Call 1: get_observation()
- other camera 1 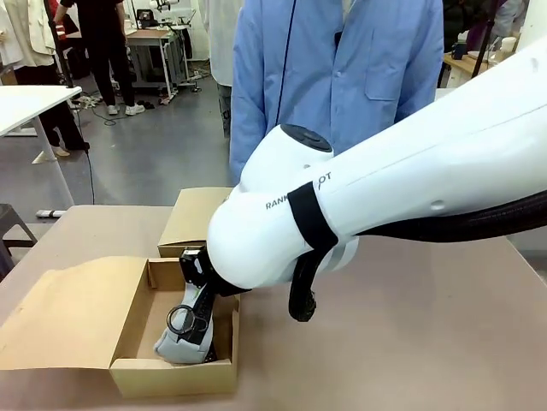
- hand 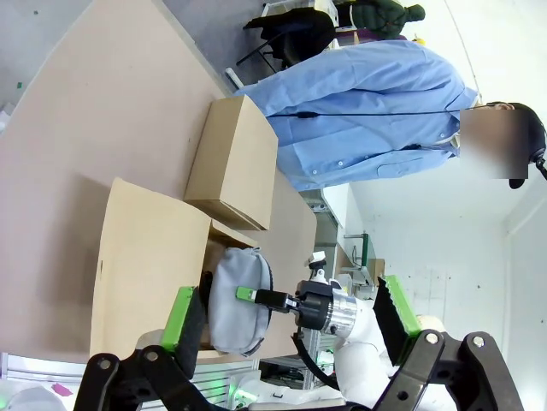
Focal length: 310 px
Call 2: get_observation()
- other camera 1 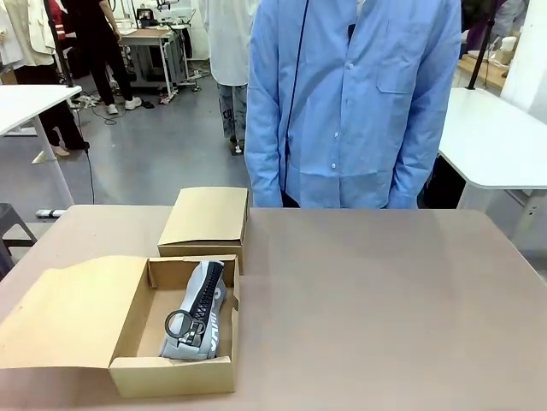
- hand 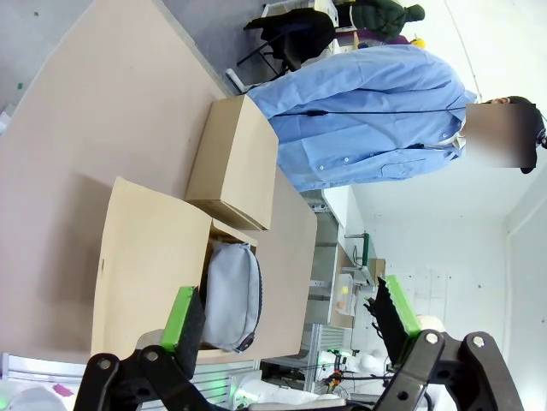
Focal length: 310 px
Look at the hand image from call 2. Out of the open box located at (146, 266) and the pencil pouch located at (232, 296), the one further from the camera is the pencil pouch.
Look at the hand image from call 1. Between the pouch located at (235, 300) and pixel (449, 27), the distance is 9 feet.
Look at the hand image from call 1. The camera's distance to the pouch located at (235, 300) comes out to 2 feet.
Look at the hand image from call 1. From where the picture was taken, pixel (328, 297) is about 2 feet away.
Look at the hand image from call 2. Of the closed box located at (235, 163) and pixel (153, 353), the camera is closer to pixel (153, 353).
